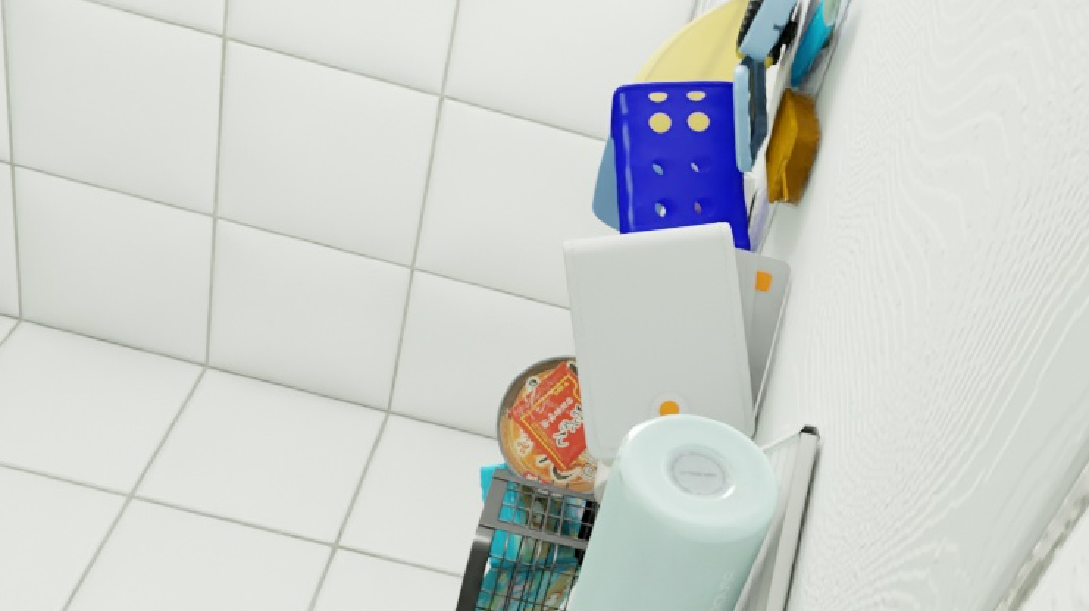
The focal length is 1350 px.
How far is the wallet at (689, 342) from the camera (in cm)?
69.0
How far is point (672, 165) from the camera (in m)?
0.845
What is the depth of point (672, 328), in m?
0.929
